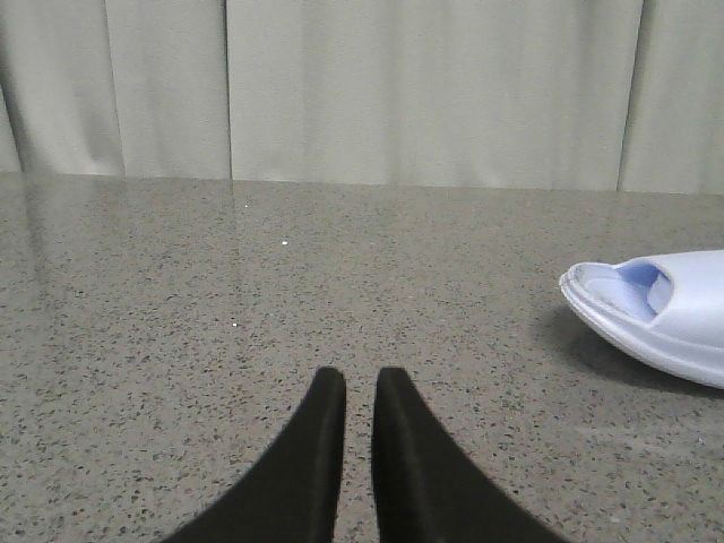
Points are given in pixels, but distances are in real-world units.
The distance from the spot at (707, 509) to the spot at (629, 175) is 48.8 cm.
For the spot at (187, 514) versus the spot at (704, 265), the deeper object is the spot at (704, 265).
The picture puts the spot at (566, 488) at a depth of 22.2 cm.
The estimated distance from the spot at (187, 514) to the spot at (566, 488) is 14.5 cm.
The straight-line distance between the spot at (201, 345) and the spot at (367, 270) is 14.3 cm.
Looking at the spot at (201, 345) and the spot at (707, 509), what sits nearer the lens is the spot at (707, 509).
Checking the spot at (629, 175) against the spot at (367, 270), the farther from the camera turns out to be the spot at (629, 175).
